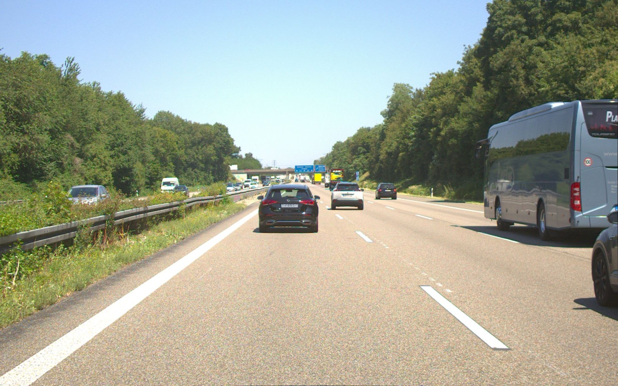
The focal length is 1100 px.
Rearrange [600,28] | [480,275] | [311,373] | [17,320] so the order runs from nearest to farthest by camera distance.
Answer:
[311,373]
[17,320]
[480,275]
[600,28]

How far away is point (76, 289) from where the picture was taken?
14.9 meters

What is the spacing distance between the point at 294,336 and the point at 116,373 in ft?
8.02

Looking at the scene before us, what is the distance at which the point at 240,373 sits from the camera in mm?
8774

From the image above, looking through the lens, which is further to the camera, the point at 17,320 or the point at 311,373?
the point at 17,320

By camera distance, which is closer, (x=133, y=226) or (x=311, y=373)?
(x=311, y=373)

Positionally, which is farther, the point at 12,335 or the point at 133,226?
the point at 133,226

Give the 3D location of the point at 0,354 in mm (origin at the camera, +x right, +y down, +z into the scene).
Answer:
(-2700, 1449, 9711)

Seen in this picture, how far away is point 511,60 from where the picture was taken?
78.6 m

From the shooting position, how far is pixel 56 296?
43.7ft

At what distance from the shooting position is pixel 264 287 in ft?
51.7

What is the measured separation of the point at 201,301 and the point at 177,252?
30.4ft

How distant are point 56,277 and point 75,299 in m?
1.99

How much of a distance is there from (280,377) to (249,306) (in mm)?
4858

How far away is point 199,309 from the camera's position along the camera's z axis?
1304 cm

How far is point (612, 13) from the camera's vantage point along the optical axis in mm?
68211

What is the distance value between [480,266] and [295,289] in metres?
5.36

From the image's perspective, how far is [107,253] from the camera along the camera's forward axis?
21694mm

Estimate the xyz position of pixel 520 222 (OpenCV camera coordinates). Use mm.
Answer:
(6375, 985, 32877)

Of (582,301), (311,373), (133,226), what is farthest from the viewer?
(133,226)

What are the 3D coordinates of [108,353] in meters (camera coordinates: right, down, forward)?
(-1.77, 1.46, 9.85)

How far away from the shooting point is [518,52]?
7886 centimetres

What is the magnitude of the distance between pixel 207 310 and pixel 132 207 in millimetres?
15146
